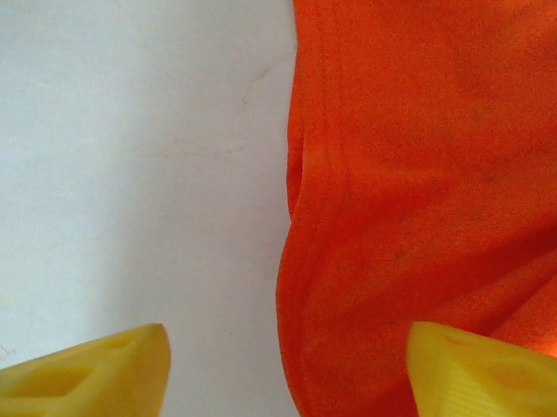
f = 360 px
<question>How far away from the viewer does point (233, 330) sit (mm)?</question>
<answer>Roughly 162 millimetres</answer>
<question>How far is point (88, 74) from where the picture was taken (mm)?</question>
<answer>Roughly 170 millimetres</answer>
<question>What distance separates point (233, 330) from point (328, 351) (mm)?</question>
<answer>Roughly 46 millimetres</answer>
